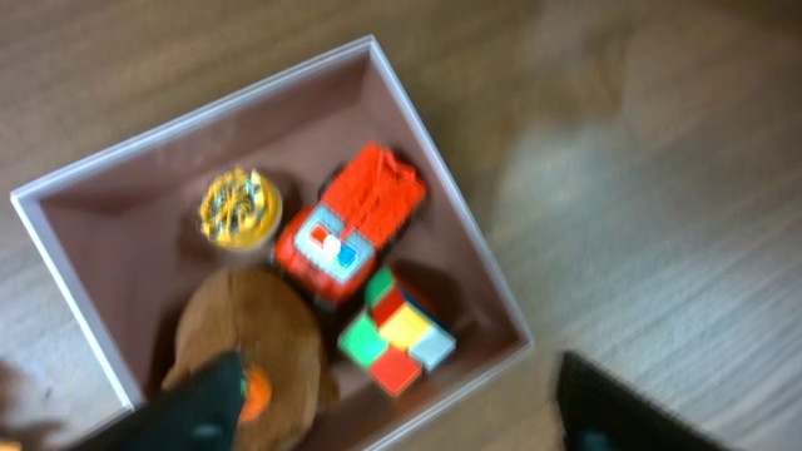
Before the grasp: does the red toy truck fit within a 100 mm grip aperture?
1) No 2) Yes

2) Yes

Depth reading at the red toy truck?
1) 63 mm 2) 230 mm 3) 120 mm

2) 230 mm

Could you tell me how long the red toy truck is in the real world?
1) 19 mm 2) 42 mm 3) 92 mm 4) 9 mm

3) 92 mm

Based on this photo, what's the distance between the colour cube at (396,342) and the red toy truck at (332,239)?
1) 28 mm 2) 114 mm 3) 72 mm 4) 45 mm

3) 72 mm

